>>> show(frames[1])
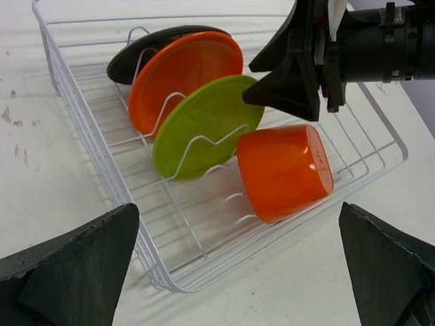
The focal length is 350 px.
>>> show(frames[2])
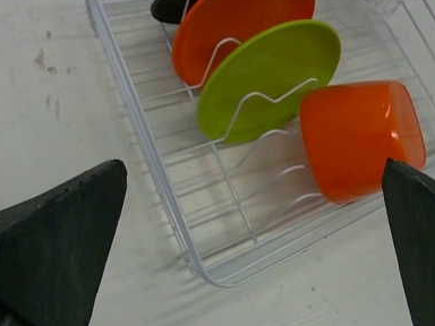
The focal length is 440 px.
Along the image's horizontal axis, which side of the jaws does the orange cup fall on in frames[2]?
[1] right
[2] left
[1] right
